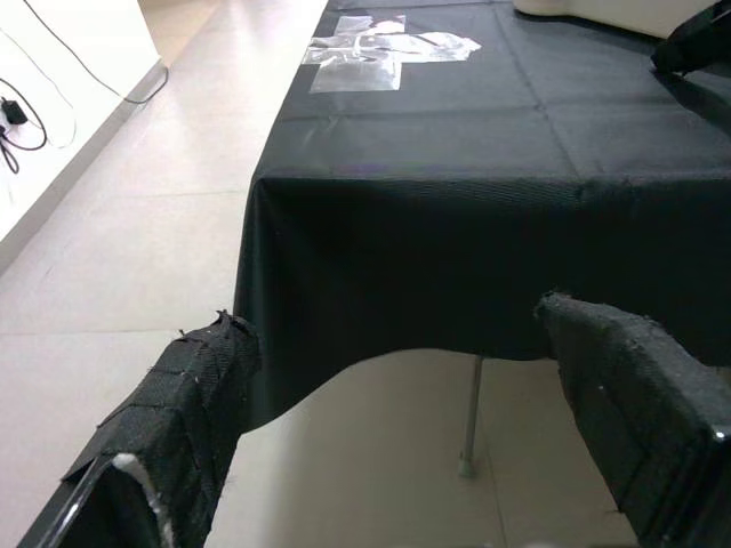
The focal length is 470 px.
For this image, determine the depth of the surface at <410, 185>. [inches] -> 8 inches
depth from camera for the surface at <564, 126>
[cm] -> 23 centimeters
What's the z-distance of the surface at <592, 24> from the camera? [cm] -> 33 centimeters
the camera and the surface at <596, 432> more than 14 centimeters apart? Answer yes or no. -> no
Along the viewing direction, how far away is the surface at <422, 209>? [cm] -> 20 centimeters
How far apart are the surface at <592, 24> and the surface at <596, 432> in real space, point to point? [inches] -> 14 inches
